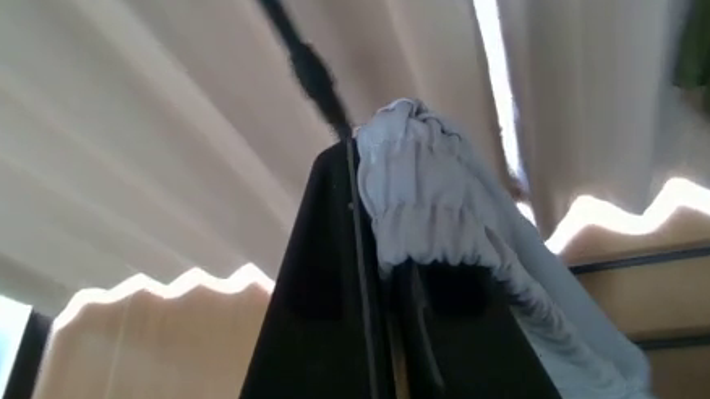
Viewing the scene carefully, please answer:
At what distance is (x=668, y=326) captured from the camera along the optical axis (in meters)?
1.033

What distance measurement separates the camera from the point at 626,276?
1.097 m

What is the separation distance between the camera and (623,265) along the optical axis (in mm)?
1109

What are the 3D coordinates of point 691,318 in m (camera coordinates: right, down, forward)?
(0.638, 0.226, 1.027)

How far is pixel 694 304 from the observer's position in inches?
40.74

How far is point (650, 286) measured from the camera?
1074 millimetres

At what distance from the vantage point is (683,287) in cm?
105.4

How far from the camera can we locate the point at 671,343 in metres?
1.021

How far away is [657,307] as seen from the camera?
3.457ft

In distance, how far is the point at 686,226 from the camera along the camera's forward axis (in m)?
1.058
